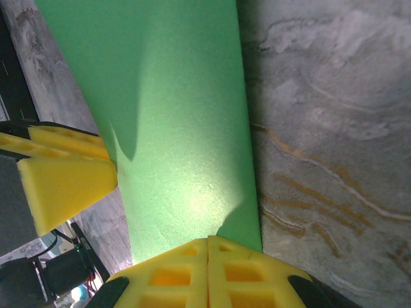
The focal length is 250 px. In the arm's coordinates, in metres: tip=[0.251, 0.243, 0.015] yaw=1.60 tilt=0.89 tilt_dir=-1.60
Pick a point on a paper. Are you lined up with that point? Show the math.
Paper: at (173, 129)
Where the gripper would land, going straight down: (216, 244)
Gap right in the image: about -0.013 m
Gap up in the image: about 0.044 m
Image right, in the arm's axes = (cos(yaw), sin(yaw)) = (cos(1.60), sin(1.60)) = (-0.029, 1.000)
Image up, in the arm's axes = (-sin(yaw), cos(yaw)) = (-1.000, -0.029)
Move = gap right * image right + gap up * image up = -0.013 * (-0.029, 1.000) + 0.044 * (-1.000, -0.029) = (-0.044, -0.014) m
New position = tip + move = (0.251, 0.243) + (-0.044, -0.014) = (0.207, 0.229) m
Length of the move = sqrt((-0.044)^2 + (-0.014)^2) = 0.046 m
Lined up (within 0.02 m)? 0.046 >= 0.02, so no
